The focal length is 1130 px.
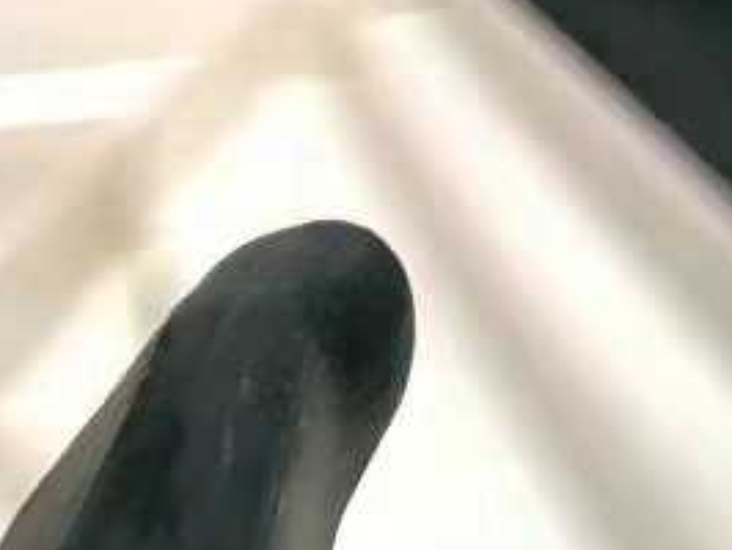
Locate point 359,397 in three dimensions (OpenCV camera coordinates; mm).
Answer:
(0, 10, 91)

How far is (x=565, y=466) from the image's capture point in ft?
0.634

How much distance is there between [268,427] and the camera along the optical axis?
0.069 meters

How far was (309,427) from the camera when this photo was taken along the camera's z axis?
0.251ft

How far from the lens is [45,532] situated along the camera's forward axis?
0.065 m

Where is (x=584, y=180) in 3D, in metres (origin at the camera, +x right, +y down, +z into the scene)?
(0.053, -0.023, 0.264)

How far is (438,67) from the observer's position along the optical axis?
332 millimetres

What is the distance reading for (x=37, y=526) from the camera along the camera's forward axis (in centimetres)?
6.6

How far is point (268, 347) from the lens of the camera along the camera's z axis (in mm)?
75

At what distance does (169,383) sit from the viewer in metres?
0.071

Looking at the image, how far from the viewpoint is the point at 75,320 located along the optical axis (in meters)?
0.238

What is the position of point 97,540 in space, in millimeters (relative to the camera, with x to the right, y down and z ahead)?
(-14, 14, 62)
